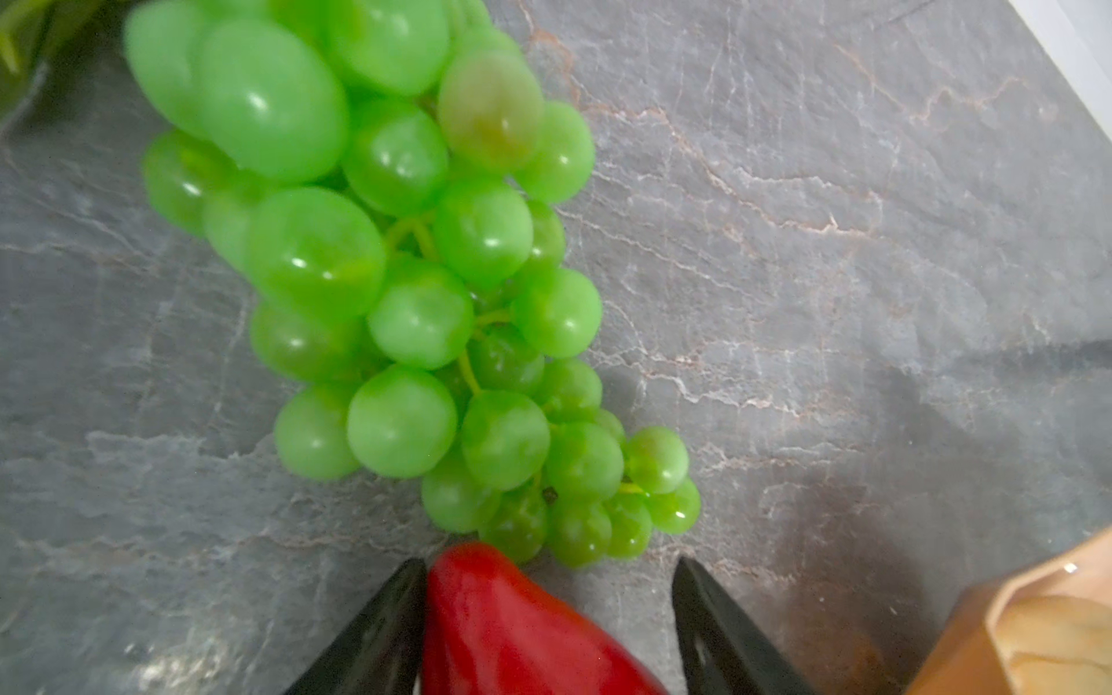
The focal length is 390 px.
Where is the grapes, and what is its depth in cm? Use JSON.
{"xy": [409, 288], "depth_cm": 6.4}
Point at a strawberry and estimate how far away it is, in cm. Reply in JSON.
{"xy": [505, 626], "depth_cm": 6.8}
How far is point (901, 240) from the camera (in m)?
0.20
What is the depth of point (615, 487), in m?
0.09
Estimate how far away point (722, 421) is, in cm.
14.7
